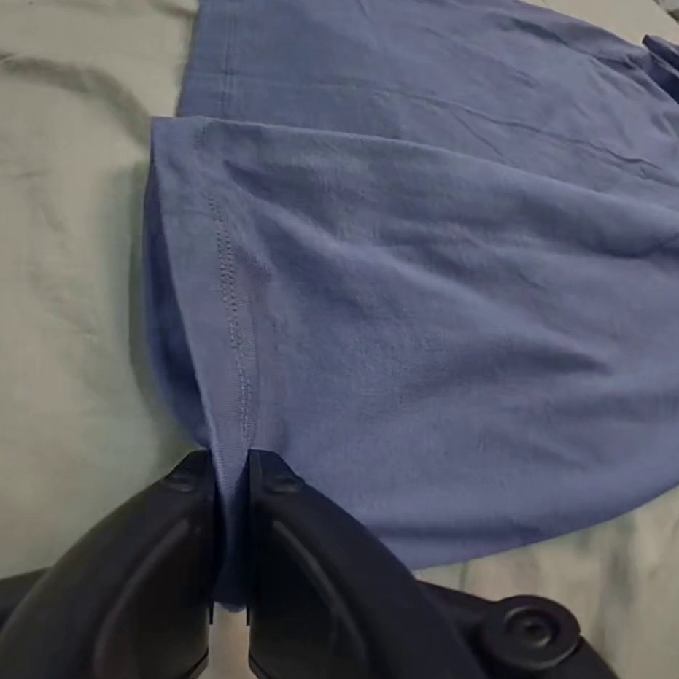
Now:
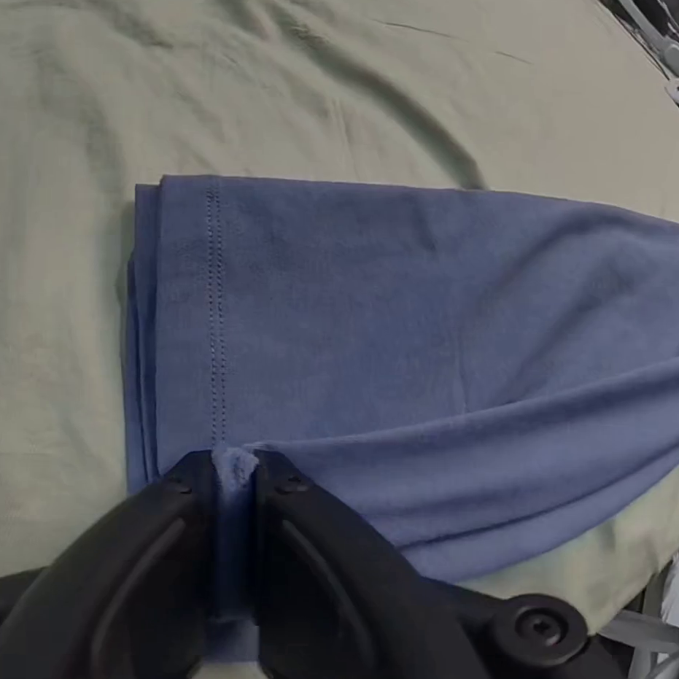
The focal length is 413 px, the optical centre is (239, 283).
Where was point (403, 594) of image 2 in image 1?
on the gripper
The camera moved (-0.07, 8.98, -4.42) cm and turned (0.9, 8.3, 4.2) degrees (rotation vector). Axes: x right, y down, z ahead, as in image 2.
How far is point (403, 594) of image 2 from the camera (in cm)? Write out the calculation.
In image 1: it moves with the camera, so can't triangulate
Depth ≈ 5.2 cm
